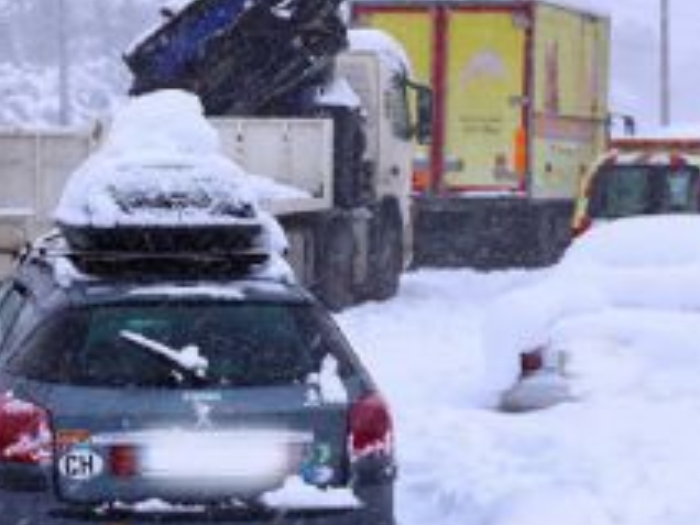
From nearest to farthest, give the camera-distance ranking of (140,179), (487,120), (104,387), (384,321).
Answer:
(104,387), (140,179), (384,321), (487,120)

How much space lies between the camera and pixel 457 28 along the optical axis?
29419 mm

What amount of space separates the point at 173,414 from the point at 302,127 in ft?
43.2

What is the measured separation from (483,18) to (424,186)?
7.40 feet

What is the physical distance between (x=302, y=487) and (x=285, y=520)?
149 mm

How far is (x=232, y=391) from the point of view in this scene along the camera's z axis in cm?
904

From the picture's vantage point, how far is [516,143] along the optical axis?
29.3m

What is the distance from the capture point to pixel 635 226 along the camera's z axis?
1580 cm

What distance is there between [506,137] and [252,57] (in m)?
6.12

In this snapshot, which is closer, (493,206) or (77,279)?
(77,279)

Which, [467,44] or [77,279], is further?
[467,44]

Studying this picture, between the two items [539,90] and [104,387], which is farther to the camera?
[539,90]

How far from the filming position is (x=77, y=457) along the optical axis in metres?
8.81

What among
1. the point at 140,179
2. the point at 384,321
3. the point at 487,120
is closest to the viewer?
the point at 140,179

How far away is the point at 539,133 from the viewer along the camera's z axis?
29934 millimetres

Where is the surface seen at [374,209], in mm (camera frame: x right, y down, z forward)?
(259, -561, 24696)

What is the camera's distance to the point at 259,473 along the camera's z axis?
896 centimetres

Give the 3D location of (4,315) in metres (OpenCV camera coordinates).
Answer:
(-1.55, 0.24, 10.33)

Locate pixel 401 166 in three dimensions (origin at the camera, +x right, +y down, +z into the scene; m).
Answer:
(0.56, -1.06, 25.76)

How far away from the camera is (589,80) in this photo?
3266cm

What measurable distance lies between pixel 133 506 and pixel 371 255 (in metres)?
16.0

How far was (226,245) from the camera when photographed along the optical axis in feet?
37.0

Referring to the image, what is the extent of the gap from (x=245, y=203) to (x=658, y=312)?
375cm
